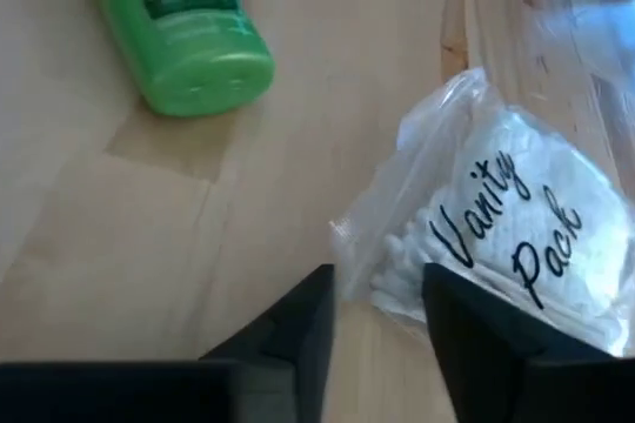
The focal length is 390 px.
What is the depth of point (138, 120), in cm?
10.8
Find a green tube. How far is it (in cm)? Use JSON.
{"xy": [188, 53], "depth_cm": 9.9}
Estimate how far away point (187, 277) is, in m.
0.096
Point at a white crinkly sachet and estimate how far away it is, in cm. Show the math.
Location: (517, 223)
Endpoints: (383, 163), (628, 334)
Span in pixels = sqrt((628 - 383)^2 + (334 - 163)^2) = 299 px
True span: about 9.1 cm
Depth = focal length * true span / span in pixels = 390 * 9.1 / 299 = 11.9 cm
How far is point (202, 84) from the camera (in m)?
0.107
